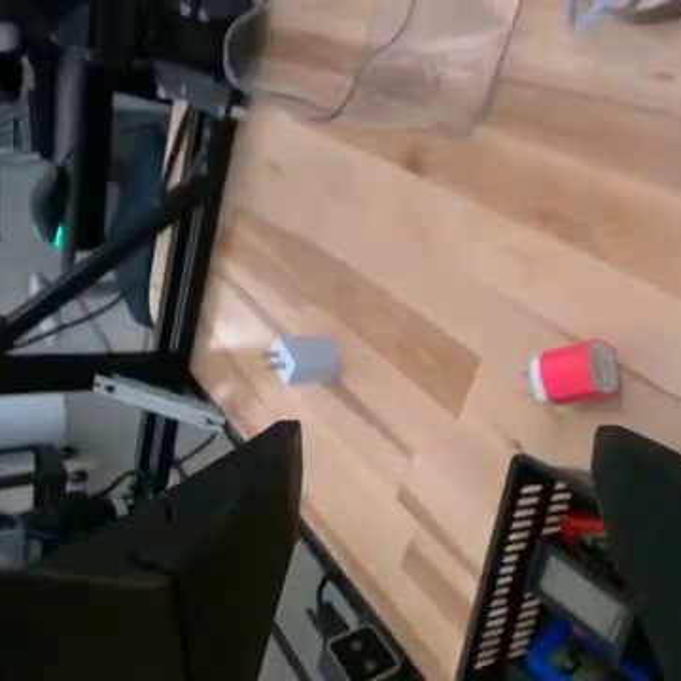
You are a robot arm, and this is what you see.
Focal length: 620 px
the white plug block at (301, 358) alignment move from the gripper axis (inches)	left 3; down 5
